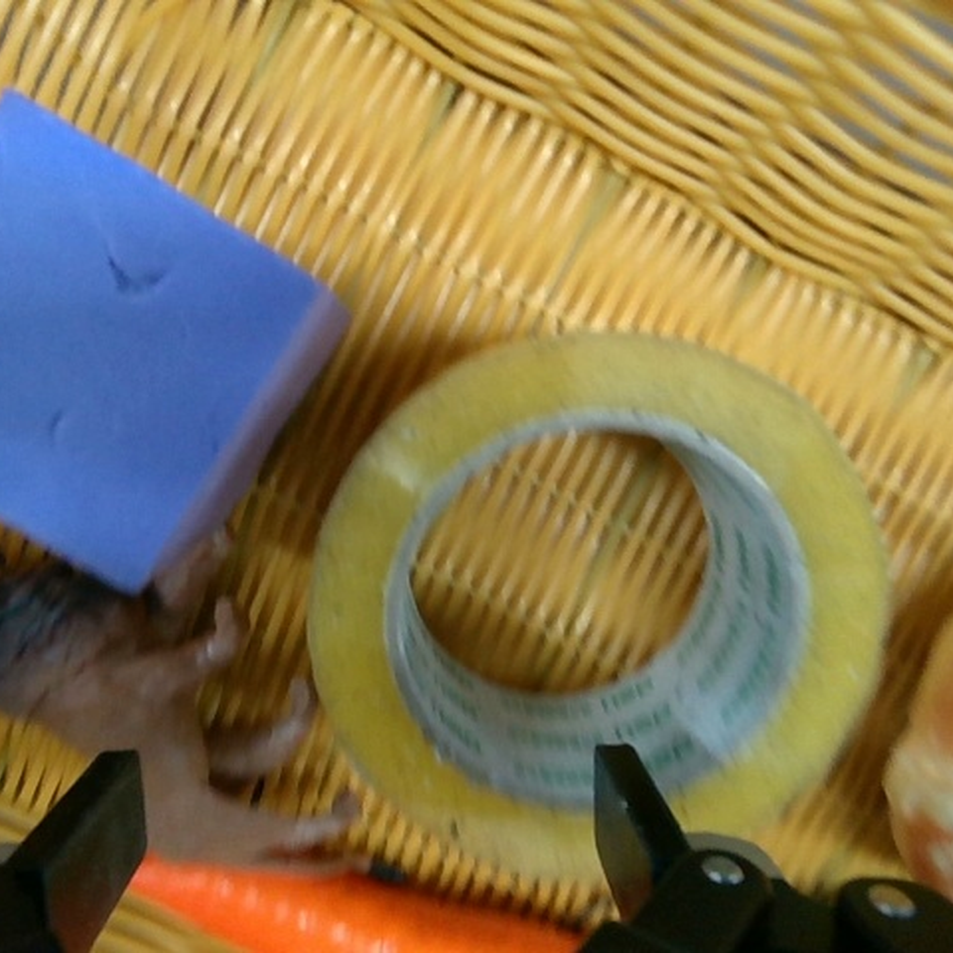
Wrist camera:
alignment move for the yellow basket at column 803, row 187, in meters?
right 0.090 m, then up 0.120 m
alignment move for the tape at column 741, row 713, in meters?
right 0.076 m, then up 0.013 m
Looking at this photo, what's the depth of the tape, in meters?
0.155 m
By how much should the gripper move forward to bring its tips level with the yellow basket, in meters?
0.007 m
